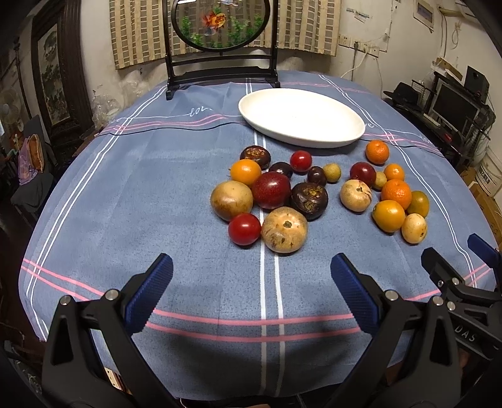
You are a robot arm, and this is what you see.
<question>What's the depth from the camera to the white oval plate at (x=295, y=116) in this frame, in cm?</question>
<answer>37.2 cm.</answer>
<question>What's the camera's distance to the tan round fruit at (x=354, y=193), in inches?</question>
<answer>7.9 in.</answer>
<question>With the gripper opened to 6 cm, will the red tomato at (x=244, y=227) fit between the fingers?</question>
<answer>Yes.</answer>
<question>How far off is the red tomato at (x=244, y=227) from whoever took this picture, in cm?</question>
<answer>17.0 cm.</answer>
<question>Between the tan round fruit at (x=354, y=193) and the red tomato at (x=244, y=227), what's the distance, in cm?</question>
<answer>13.3 cm.</answer>
